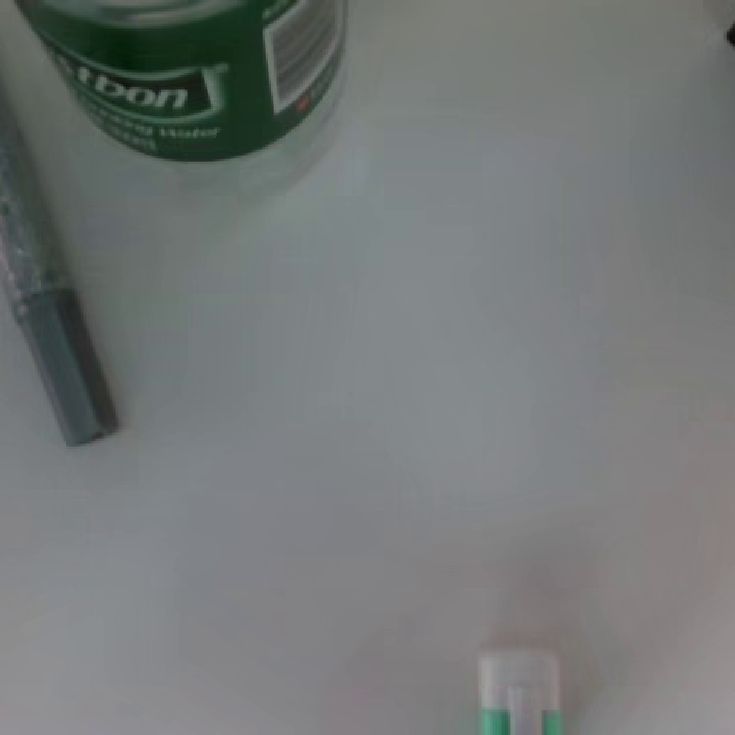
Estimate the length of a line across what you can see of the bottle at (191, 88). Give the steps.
Actual size: about 5.1 cm
Edges: (71, 88), (339, 88)
Apparent size = 339 - 71 = 268 px
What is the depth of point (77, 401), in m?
0.194
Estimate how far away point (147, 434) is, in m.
0.200
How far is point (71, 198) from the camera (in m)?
0.207
